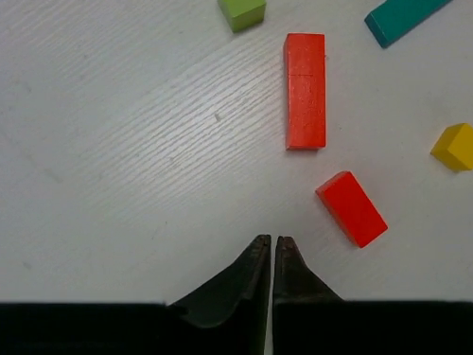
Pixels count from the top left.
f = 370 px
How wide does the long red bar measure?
2.6 cm
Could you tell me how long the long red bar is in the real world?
7.6 cm
